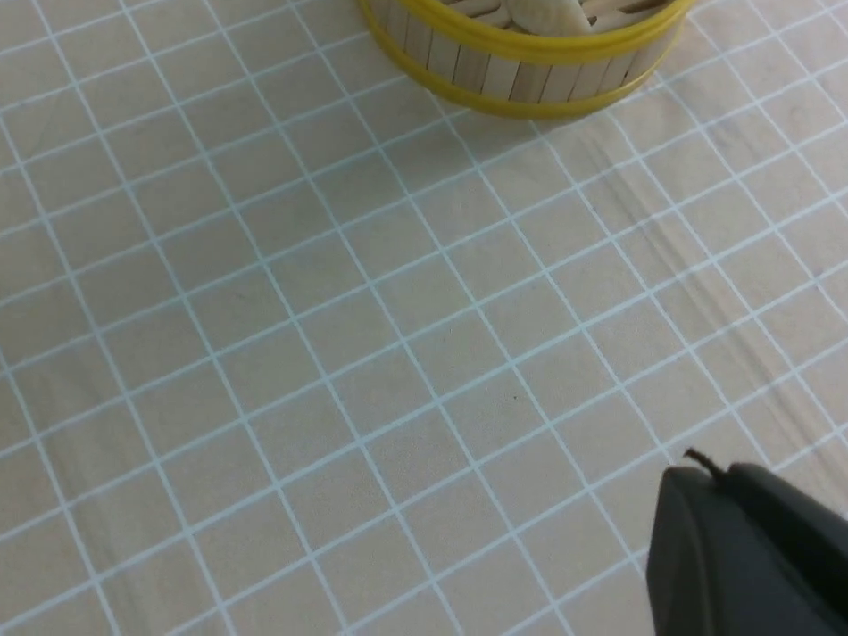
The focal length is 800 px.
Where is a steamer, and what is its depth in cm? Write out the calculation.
Location: (540, 75)
Edges: (389, 56), (663, 56)
Size in pixels = 663 − 389 = 274 px
Physical size ≈ 17.4 cm
Depth = focal length × physical size ÷ size in pixels = 800 × 17.4 ÷ 274 = 50.8 cm
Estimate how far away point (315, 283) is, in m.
0.460
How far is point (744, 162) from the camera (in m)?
0.529
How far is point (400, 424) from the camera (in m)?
0.435
